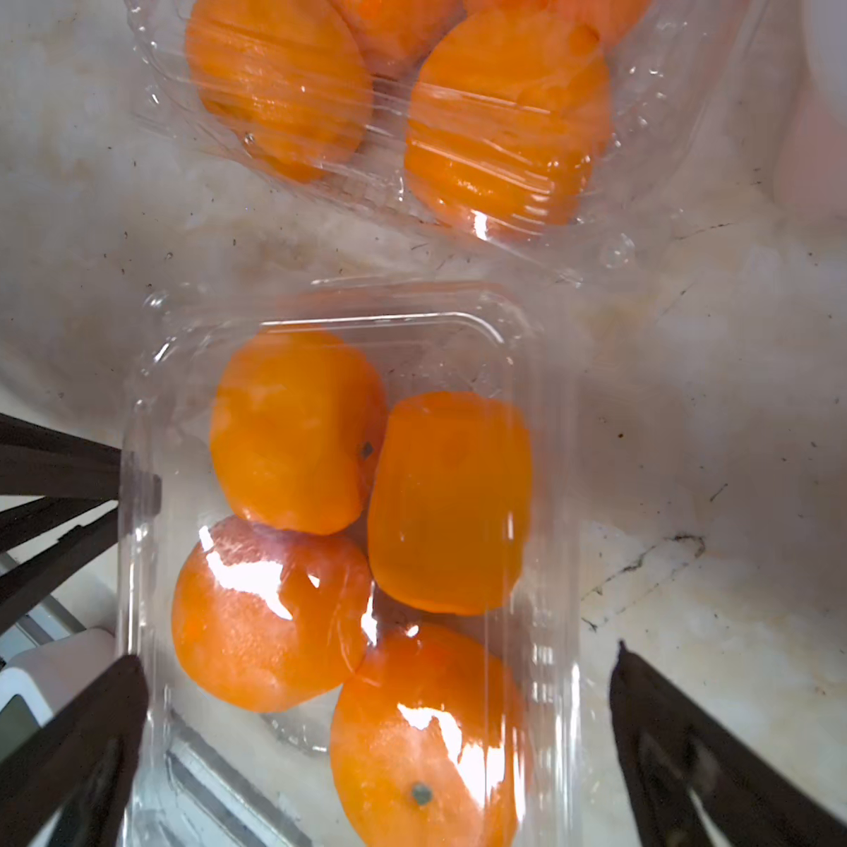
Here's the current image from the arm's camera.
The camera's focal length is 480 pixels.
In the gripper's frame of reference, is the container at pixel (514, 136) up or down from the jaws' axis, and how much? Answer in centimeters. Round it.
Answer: Go 10 cm up.
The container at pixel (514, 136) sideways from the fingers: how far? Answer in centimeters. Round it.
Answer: About 5 cm to the right.
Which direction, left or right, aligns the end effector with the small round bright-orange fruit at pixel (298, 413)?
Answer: The answer is left.
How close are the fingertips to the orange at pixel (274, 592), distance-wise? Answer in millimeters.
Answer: approx 78 mm
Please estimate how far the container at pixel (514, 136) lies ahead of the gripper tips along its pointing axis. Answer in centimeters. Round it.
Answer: Around 12 cm to go.
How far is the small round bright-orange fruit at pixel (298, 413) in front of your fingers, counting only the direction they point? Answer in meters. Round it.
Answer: Roughly 0.08 m ahead of the tips.
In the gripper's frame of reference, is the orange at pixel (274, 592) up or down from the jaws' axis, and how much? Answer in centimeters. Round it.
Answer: You'd move 4 cm down.
